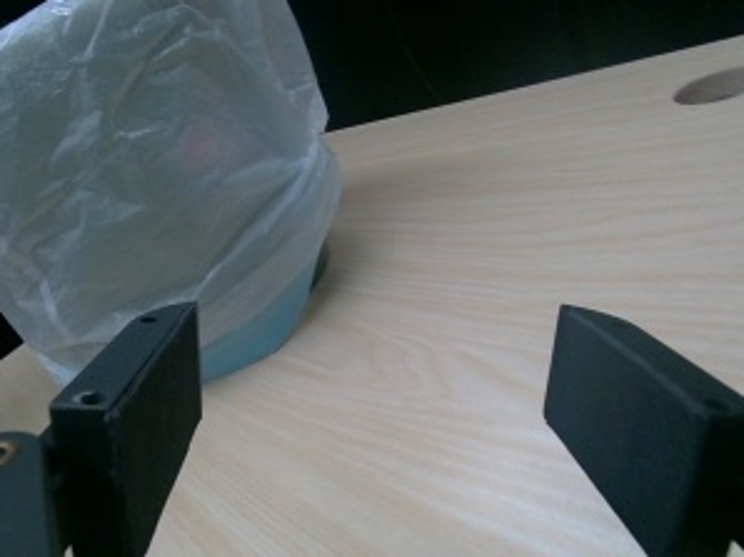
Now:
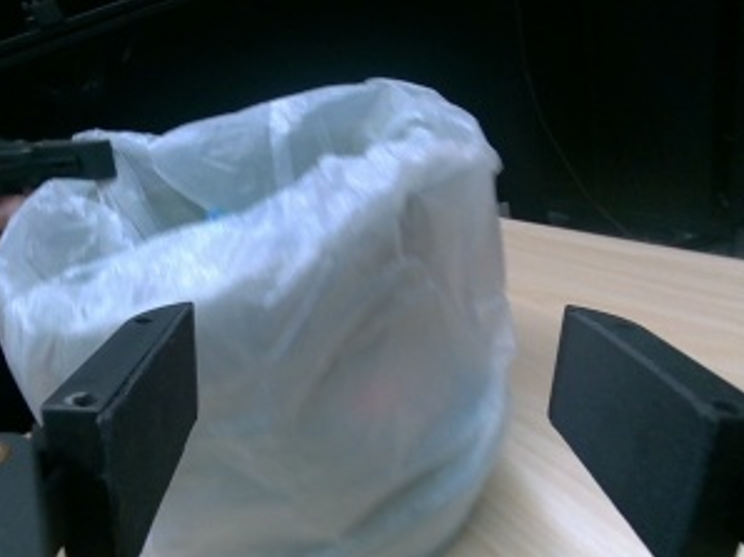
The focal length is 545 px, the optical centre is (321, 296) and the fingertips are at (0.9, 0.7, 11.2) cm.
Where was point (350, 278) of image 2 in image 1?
[136, 5]
